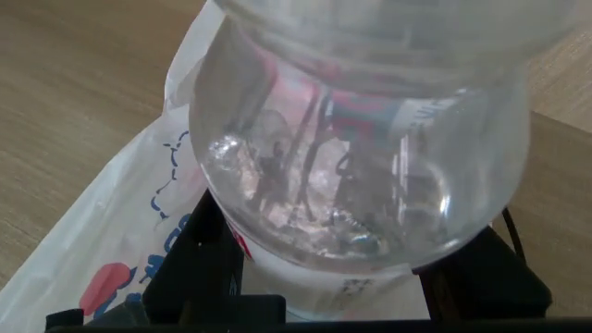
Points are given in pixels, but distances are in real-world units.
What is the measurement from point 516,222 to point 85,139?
383 mm

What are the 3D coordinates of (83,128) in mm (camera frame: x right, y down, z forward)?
(-192, -34, 272)

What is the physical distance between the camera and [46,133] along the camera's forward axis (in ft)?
0.873

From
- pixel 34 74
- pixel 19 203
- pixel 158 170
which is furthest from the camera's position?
pixel 34 74

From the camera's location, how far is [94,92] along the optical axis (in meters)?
0.290

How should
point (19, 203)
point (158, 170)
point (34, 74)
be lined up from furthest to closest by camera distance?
point (34, 74), point (19, 203), point (158, 170)

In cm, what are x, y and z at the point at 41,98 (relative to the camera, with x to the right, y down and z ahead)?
(-23.9, -6.3, 28.2)

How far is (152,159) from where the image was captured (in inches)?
7.17

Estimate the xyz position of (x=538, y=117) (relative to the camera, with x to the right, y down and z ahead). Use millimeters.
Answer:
(233, -46, 289)

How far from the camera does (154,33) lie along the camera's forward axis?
1.078ft

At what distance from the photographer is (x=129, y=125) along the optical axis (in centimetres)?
27.7

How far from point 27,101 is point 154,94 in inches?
4.48

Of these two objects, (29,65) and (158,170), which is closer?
(158,170)

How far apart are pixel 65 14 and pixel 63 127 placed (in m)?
0.152

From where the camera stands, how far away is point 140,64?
309mm

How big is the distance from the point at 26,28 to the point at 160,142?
0.274 m

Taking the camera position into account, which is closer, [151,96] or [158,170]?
[158,170]

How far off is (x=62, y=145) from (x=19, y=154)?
0.108ft

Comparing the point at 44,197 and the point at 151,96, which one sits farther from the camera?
the point at 151,96

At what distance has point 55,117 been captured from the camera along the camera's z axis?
0.274 m

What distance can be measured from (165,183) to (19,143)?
0.180 m

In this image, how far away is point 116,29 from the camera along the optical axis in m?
0.327

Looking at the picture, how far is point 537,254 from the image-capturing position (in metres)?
0.248
